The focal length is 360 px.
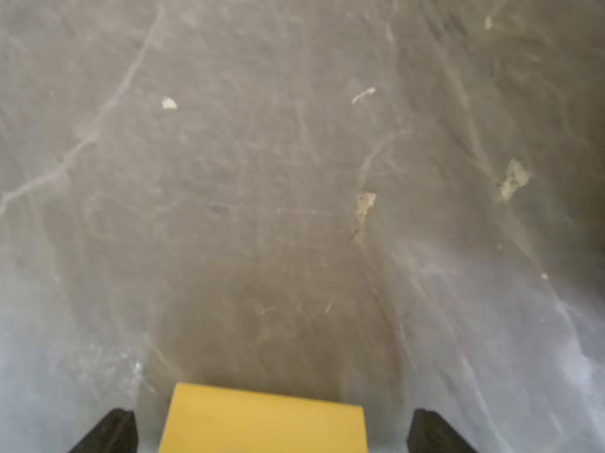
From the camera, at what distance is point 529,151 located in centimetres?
11.1

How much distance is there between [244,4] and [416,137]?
0.196 feet

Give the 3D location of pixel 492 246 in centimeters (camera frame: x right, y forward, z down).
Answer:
(5.4, 11.1, 0.5)

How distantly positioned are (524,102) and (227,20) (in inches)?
3.43

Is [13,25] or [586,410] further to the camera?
[586,410]

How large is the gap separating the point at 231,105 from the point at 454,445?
94 mm

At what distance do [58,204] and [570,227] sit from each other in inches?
5.80

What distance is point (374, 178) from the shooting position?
4.19 inches

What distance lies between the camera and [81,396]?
0.326 ft

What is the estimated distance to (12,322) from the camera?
3.78 inches

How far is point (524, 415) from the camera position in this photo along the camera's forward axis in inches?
4.52

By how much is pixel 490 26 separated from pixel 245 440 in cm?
12.4

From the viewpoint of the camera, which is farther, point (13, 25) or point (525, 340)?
point (525, 340)

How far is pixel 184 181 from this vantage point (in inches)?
3.94

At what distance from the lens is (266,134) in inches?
4.03

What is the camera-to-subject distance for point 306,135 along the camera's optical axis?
104mm

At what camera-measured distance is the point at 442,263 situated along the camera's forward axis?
0.110 meters

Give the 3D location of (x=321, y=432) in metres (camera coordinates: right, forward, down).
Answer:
(0.004, 0.096, 0.050)

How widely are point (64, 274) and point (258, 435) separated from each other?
6.8 centimetres

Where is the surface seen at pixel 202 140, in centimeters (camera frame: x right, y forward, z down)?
(-2.9, 10.0, -2.3)
